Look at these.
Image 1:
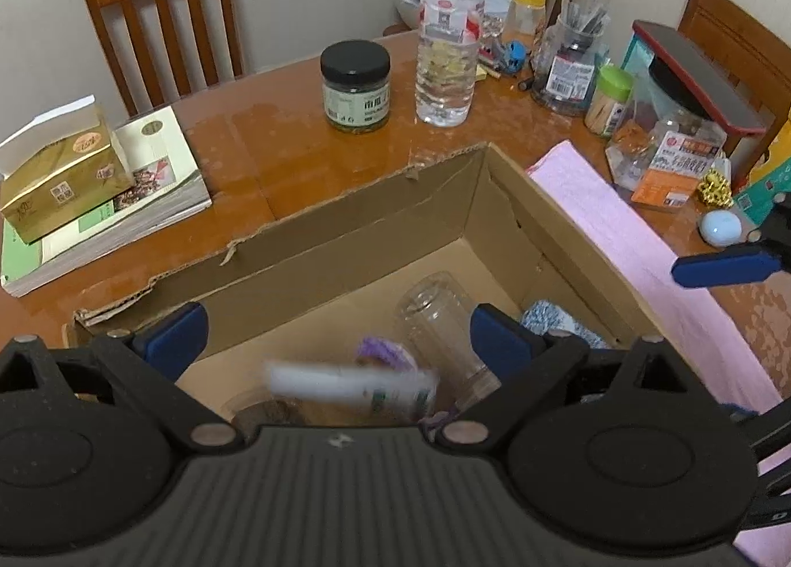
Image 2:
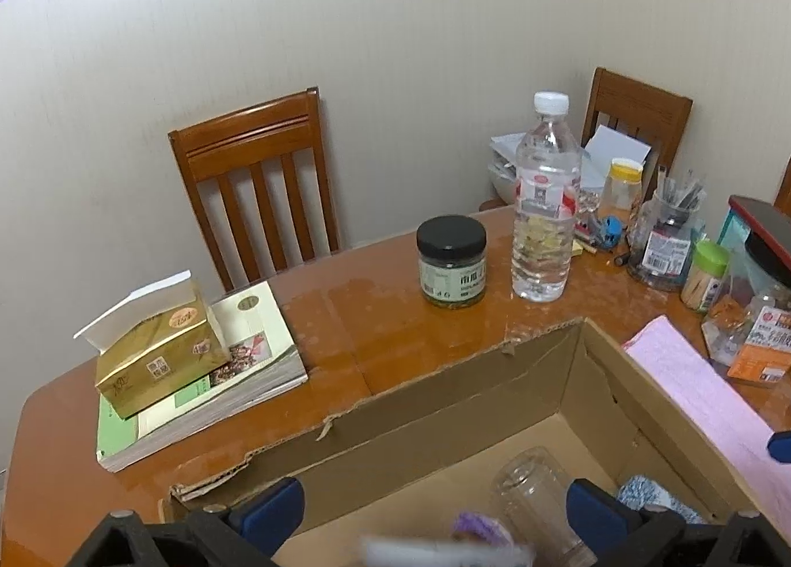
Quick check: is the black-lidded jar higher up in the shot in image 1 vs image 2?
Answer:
yes
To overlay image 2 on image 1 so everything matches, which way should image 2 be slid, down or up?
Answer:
up
